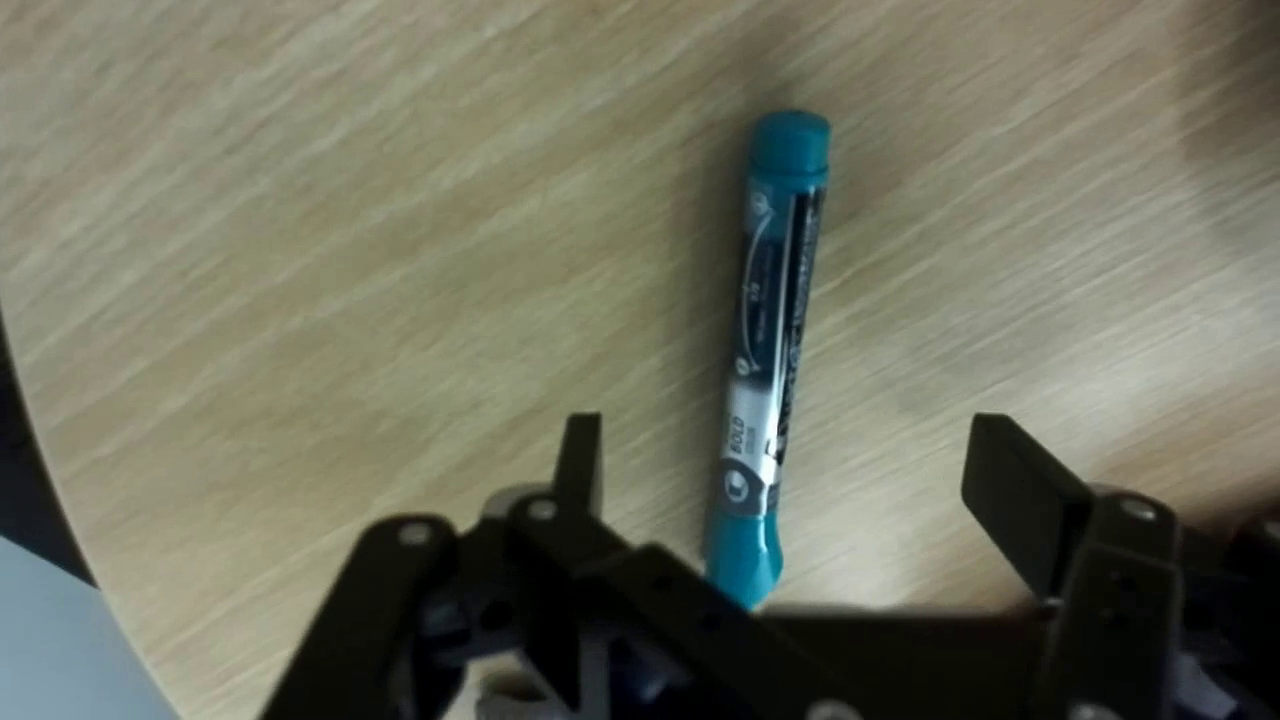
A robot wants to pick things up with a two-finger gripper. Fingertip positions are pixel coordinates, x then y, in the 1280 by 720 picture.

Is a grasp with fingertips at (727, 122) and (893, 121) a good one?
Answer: No

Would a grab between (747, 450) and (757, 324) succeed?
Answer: No

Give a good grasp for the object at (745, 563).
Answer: [[677, 381], [829, 378]]

